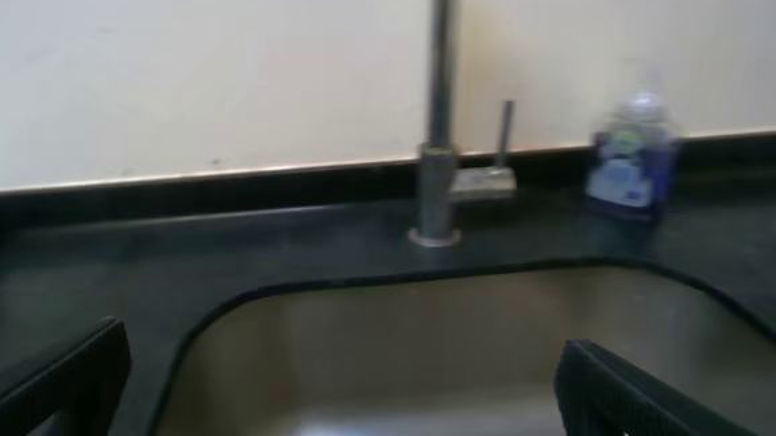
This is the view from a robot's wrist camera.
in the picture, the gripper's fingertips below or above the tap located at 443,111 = below
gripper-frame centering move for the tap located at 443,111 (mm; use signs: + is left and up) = (-87, -47)
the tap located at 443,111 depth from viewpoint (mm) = 408
